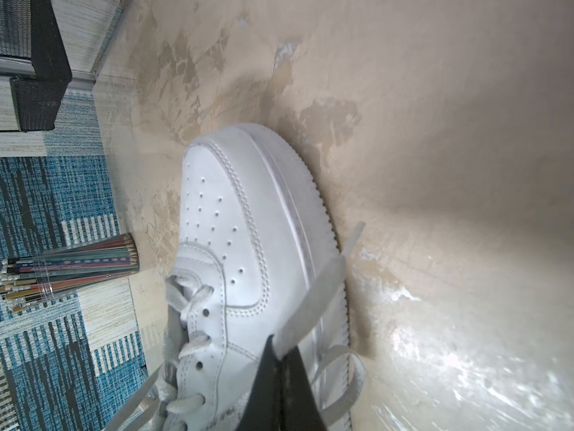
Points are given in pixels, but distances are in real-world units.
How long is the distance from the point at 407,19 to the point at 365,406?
0.194m

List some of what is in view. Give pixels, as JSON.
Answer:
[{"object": "held strand", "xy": [315, 295]}]

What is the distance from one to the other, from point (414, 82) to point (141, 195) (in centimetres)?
42.3

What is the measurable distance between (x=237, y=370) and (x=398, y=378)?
86mm

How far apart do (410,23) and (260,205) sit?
0.322 ft

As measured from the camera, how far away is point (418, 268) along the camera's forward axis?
0.116 meters

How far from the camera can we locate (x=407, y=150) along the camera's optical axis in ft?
0.360

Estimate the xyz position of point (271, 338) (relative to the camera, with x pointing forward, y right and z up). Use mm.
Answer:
(92, -6, -43)

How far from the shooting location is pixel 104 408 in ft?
2.117

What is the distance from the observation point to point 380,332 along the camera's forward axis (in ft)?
0.447

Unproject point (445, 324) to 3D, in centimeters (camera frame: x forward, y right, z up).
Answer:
(11.3, 7.2, -4.6)

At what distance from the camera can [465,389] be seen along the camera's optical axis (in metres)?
0.112

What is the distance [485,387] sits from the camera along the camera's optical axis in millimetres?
106

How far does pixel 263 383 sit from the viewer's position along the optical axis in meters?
0.069

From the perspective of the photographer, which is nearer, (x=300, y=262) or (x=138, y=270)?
(x=300, y=262)

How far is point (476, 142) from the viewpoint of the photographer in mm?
93

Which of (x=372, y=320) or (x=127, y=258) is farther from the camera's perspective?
(x=127, y=258)

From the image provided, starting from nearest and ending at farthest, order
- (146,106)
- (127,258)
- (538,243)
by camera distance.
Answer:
(538,243)
(146,106)
(127,258)
